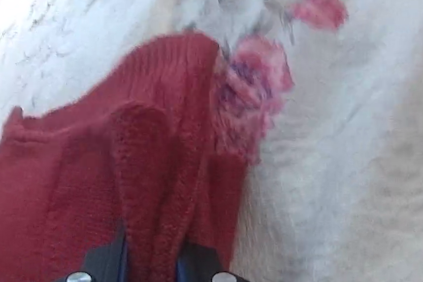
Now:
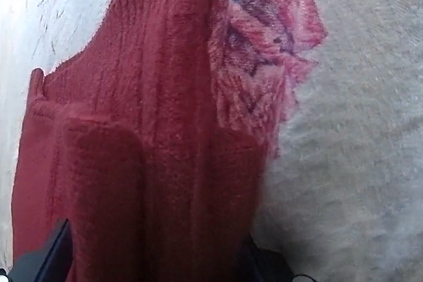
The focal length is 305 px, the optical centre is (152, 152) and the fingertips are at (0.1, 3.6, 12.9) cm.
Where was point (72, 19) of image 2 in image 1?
[62, 79]
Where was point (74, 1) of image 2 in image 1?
[67, 65]
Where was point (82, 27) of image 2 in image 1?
[73, 86]
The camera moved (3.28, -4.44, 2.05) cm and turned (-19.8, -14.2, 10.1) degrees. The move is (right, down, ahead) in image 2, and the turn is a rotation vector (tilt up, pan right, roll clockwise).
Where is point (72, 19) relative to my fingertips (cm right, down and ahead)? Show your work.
In image 1: (62, 79)
Lens distortion: too large to triangulate
Depth by eye ~ 27.0 cm
Right of the camera ~ -7.8 cm
Down from the camera ~ -13.0 cm
From the fingertips = (right, down, depth) - fingertips = (-7.8, -13.0, 27.0) - (0.1, 3.6, 12.9) = (-7.9, -16.6, 14.1) cm
Between the fingers? no
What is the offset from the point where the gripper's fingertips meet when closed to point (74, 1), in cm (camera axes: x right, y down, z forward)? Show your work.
In image 1: (67, 65)
Lens distortion: too large to triangulate
Depth by eye ~ 27.2 cm
Right of the camera ~ -7.8 cm
Down from the camera ~ -15.2 cm
From the fingertips = (right, down, depth) - fingertips = (-7.8, -15.2, 27.2) - (0.1, 3.6, 12.9) = (-7.9, -18.8, 14.3) cm
Between the fingers? no
